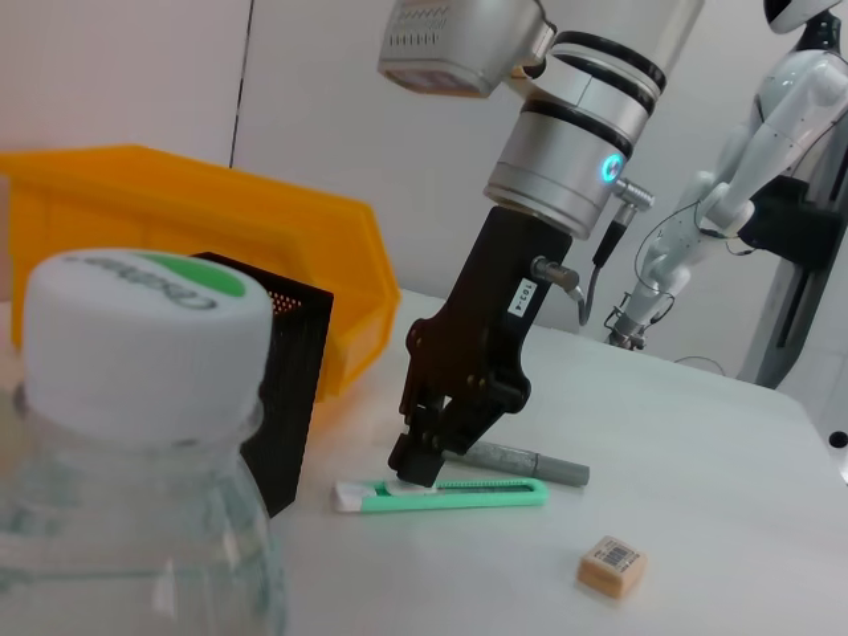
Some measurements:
- Once the photo is flipped top to bottom, which side of the frame holds the eraser, left or right?
= right
- Splitting the image down the middle and listing items per half, on which half's list, right or left, does the eraser appear?
= right
